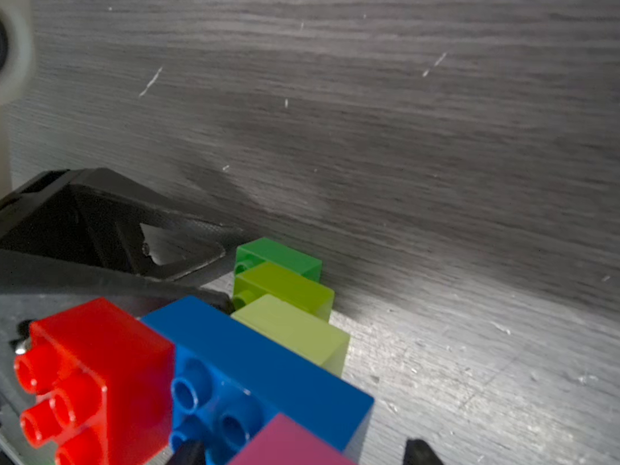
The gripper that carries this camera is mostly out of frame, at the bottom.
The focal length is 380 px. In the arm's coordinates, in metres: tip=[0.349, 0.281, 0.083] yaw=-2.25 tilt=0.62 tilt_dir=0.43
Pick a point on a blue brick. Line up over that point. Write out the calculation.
Blue brick: at (242, 379)
Spot straight below the gripper: (409, 346)
Gap right in the picture ≈ -0.013 m
Gap up in the picture ≈ 0.021 m (measured in the arm's xy plane; from this camera angle, the point appears below the landing spot)
Picture right, in the arm's axes = (cos(yaw), sin(yaw)) = (cos(-2.25), sin(-2.25)) = (-0.628, -0.778)
Picture up, in the arm's axes = (-sin(yaw), cos(yaw)) = (0.778, -0.628)
Move = gap right × picture right + gap up × picture up = -0.013 × (-0.628, -0.778) + 0.021 × (0.778, -0.628) = (0.025, -0.003) m
Target = tip + move = (0.349, 0.281) + (0.025, -0.003) = (0.374, 0.278) m
Length of the move = √(0.025² + (-0.003)²) = 0.025 m
Lined up to begin with (within 0.02 m)? 0.025 ≥ 0.02, so no
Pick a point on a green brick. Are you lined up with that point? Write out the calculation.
Green brick: at (295, 329)
Spot straight below the gripper: (409, 346)
Gap right in the picture ≈ -0.018 m
Gap up in the picture ≈ 0.021 m
Picture right, in the arm's axes = (cos(yaw), sin(yaw)) = (cos(-2.25), sin(-2.25)) = (-0.628, -0.778)
Picture up, in the arm's axes = (-sin(yaw), cos(yaw)) = (0.778, -0.628)
Move = gap right × picture right + gap up × picture up = -0.018 × (-0.628, -0.778) + 0.021 × (0.778, -0.628) = (0.028, 0.001) m
Target = tip + move = (0.349, 0.281) + (0.028, 0.001) = (0.377, 0.282) m
Length of the move = √(0.028² + 0.001²) = 0.028 m
Lined up (within 0.02 m)? 0.028 ≥ 0.02, so no
